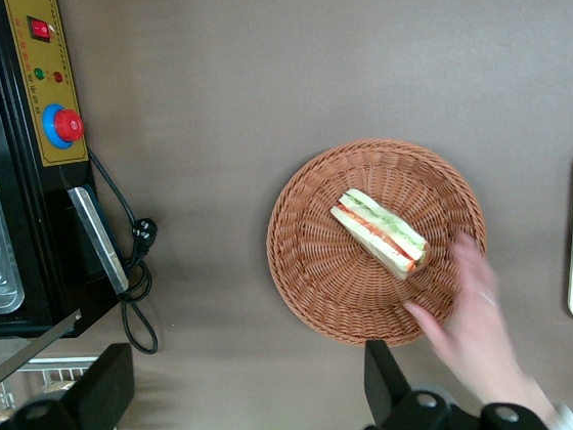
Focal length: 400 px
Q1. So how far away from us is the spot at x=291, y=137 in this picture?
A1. 0.570 metres.

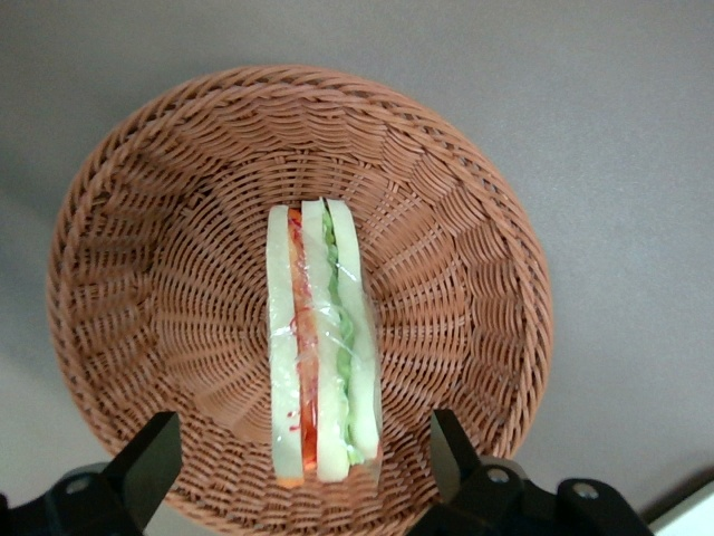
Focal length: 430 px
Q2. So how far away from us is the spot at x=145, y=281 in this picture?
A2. 0.291 metres.

